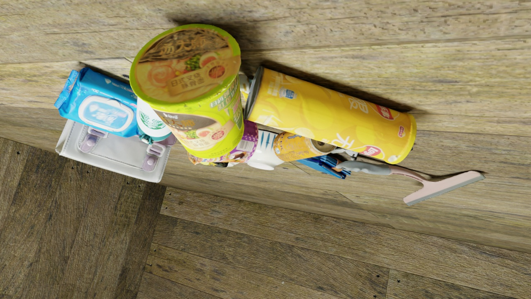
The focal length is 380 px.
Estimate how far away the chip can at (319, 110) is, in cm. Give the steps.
Edges: (249, 90), (414, 144)
True span across the line of sight ≈ 22.2 cm
Span in the image = √((414 − 249)² + (144 − 90)²) = 174 px
Depth = focal length × true span ÷ span in the image = 380 × 22.2 ÷ 174 = 48.5 cm
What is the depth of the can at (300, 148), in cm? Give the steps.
Edges: (274, 138), (329, 152)
True span across the line of sight ≈ 10.0 cm
Span in the image = √((329 − 274)² + (152 − 138)²) = 57 px
Depth = focal length × true span ÷ span in the image = 380 × 10.0 ÷ 57 = 66.7 cm
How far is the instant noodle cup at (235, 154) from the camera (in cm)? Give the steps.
Edges: (193, 163), (257, 127)
True span across the line of sight ≈ 13.1 cm
Span in the image = √((257 − 193)² + (163 − 127)²) = 73 px
Depth = focal length × true span ÷ span in the image = 380 × 13.1 ÷ 73 = 68.2 cm
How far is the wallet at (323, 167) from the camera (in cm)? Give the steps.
Edges: (303, 159), (349, 175)
True span across the line of sight ≈ 11.3 cm
Span in the image = √((349 − 303)² + (175 − 159)²) = 49 px
Depth = focal length × true span ÷ span in the image = 380 × 11.3 ÷ 49 = 87.6 cm
